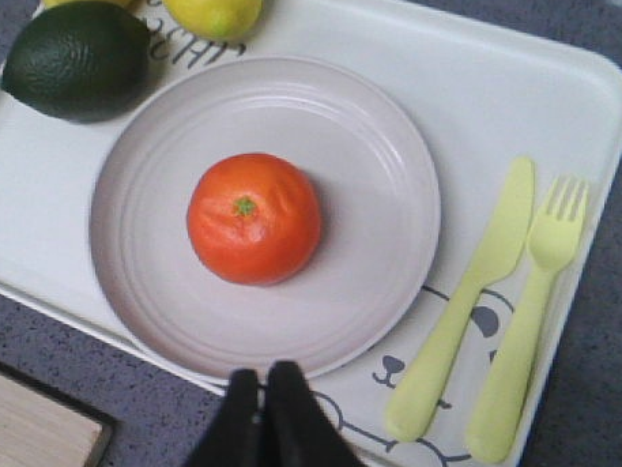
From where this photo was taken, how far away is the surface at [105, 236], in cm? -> 37.5 cm
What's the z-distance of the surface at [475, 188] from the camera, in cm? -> 39.0 cm
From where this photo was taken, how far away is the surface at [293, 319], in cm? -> 36.5 cm
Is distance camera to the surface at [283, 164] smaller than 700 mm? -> yes
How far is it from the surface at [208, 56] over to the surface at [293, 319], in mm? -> 183 mm
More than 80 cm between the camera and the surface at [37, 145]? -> no
